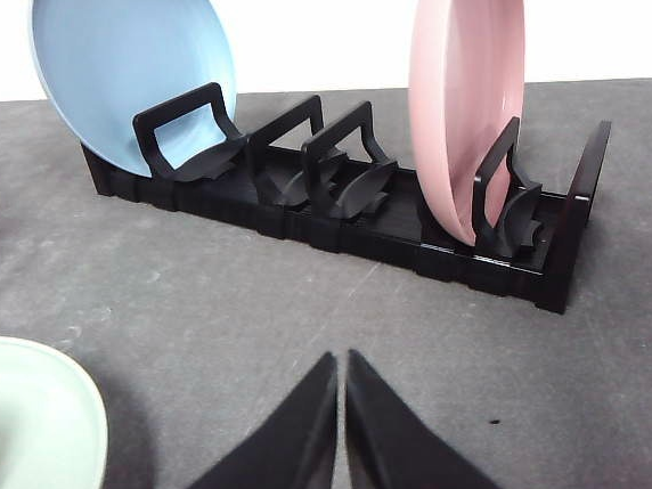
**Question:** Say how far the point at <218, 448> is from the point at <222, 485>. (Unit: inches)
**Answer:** 7.4 in

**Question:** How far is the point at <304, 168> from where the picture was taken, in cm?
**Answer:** 35.6 cm

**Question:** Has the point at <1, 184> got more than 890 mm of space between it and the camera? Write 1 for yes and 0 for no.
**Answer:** 0

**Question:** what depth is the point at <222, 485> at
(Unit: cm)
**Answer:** 7.2 cm

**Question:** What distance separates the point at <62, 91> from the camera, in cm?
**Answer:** 39.4 cm

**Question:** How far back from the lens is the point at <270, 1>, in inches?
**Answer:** 25.7 in

